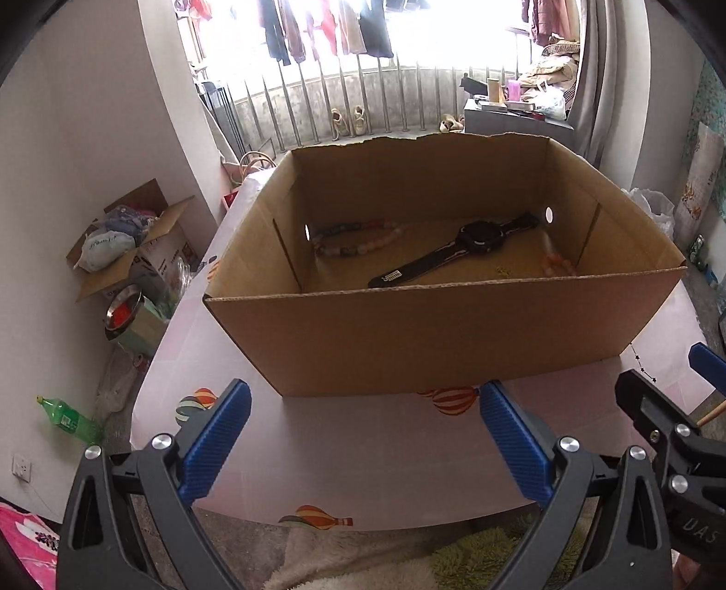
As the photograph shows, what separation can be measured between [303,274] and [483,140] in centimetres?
24.5

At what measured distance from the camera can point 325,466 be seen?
169mm

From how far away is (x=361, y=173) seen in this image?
0.293 metres

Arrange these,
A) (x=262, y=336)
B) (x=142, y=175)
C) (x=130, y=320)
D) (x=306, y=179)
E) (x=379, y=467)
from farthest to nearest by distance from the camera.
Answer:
(x=142, y=175), (x=130, y=320), (x=306, y=179), (x=379, y=467), (x=262, y=336)

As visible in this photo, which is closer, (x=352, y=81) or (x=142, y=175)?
(x=142, y=175)

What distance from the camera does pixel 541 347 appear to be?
15.4 centimetres

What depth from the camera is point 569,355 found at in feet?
0.549

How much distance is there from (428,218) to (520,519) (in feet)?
1.069

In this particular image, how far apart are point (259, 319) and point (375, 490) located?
5.17 inches

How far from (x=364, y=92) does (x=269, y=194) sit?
89.78 inches

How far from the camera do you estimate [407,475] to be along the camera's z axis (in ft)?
0.517

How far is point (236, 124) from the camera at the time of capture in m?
1.361

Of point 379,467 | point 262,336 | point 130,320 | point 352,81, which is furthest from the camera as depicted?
point 352,81

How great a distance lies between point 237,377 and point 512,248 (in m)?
0.315

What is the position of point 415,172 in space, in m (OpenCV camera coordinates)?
(0.058, -0.136, 0.292)

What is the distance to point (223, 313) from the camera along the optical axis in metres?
0.129

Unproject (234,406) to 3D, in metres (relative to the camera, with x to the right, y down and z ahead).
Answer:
(-0.050, 0.043, 0.097)

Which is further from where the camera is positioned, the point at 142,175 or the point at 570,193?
the point at 142,175

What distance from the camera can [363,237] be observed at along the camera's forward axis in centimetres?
33.1

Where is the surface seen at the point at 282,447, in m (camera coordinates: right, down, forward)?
(-0.059, 0.111, 0.180)

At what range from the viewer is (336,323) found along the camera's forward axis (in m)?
0.131

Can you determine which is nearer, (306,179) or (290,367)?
(290,367)

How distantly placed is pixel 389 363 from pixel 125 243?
1.063 metres
